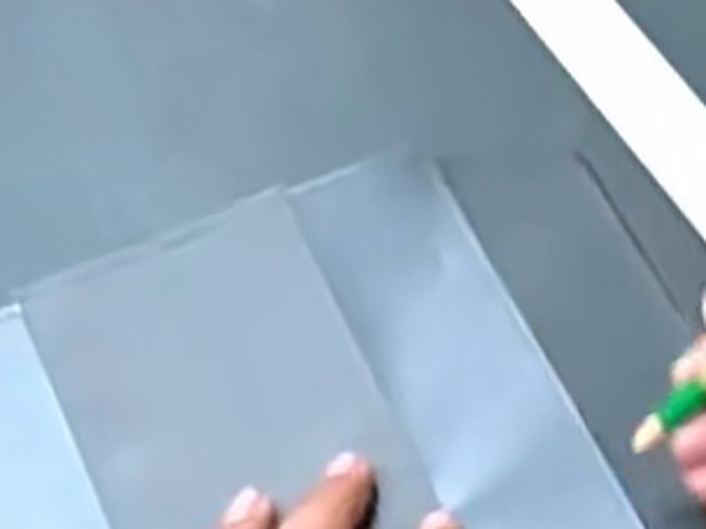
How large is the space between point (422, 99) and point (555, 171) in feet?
0.17

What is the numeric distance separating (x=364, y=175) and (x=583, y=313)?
77 millimetres

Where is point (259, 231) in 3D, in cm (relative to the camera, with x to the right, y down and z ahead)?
(-2.7, -1.0, 48.8)

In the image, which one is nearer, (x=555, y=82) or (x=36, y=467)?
(x=36, y=467)

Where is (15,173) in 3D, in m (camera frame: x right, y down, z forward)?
(-0.105, -0.028, 0.530)

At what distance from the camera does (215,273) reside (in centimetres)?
48.4

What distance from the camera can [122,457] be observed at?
1.506ft

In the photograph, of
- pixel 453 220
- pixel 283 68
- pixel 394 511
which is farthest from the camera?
pixel 283 68

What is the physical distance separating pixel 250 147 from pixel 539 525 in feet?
0.54

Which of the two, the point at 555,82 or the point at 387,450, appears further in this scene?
the point at 555,82

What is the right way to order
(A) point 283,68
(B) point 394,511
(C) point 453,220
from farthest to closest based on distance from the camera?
(A) point 283,68
(C) point 453,220
(B) point 394,511

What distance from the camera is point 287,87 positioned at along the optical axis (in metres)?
0.54

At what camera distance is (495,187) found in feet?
1.68

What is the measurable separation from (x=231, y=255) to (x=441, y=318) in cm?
6.4

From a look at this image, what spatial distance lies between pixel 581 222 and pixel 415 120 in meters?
0.07

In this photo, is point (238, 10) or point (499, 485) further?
point (238, 10)

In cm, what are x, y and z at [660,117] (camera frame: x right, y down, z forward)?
(9.6, -4.6, 50.8)

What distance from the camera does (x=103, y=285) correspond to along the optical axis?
485mm

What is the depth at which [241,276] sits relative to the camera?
0.48 meters

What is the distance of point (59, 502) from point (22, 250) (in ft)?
0.32

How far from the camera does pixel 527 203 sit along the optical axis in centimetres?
50.7

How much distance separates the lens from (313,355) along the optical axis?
18.44 inches

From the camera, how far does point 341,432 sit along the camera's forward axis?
458 millimetres
